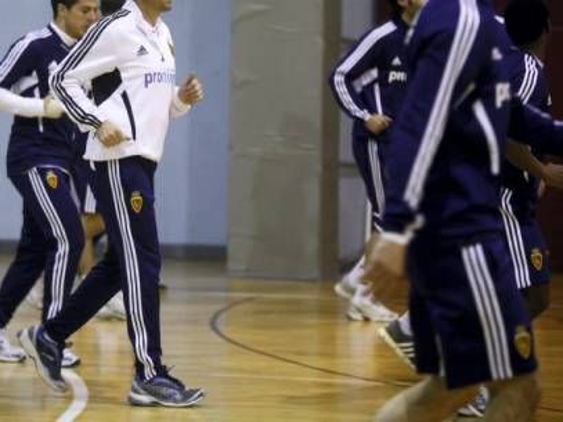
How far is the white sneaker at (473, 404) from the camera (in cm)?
1309.4
